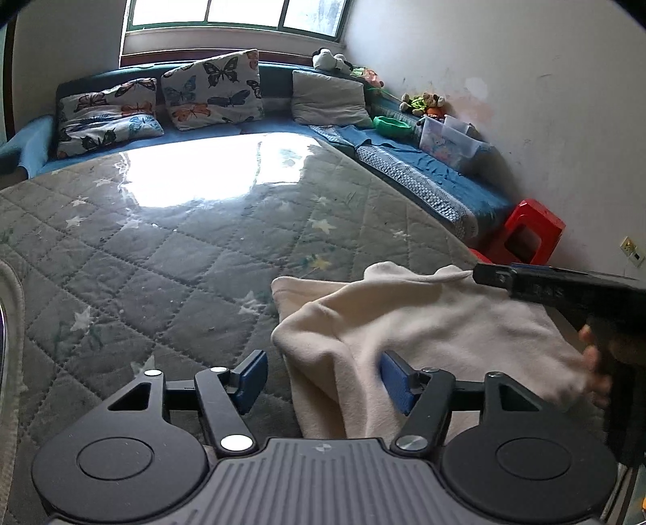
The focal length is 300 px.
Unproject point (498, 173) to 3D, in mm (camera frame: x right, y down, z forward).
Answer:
(1102, -724, 1631)

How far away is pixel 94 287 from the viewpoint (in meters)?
0.183

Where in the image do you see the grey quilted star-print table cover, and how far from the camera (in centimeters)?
(170, 259), 22.4 centimeters

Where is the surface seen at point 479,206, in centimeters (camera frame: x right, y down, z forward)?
(75.5, -39.2, 133.2)

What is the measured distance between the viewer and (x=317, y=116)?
1.767 meters

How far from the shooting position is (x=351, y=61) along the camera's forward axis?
7.534 ft

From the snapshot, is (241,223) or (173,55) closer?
(241,223)

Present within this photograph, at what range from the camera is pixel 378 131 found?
6.005 feet

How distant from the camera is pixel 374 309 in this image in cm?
21.7

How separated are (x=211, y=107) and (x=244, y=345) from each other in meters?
1.744

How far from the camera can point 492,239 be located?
147.5 centimetres

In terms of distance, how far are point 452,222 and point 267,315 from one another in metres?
1.251

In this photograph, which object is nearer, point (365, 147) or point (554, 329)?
point (554, 329)

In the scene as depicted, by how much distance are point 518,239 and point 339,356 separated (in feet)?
5.411

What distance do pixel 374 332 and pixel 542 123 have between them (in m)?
1.912

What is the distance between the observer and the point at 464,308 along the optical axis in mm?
243

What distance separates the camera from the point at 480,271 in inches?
10.14

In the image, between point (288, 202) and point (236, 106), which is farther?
point (236, 106)
